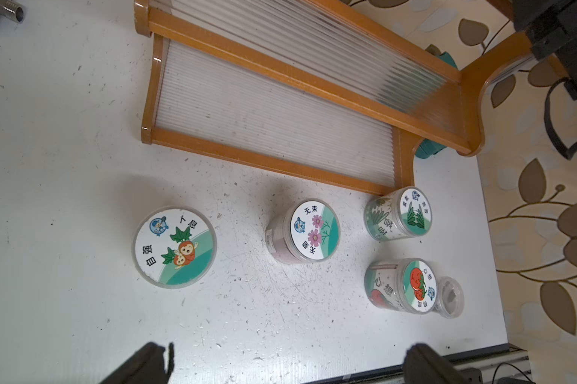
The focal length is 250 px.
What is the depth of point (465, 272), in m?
0.592
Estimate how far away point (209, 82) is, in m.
0.411
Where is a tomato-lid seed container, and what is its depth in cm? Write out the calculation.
Position in the image: (174, 243)
Opposite edges: (175, 206), (175, 287)
Size in pixels = 287 - 206 = 81 px
True size ≈ 8.0 cm
Depth = focal length · true size / size in pixels = 250 · 8.0 / 81 = 24.7 cm
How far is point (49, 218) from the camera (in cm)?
29.3
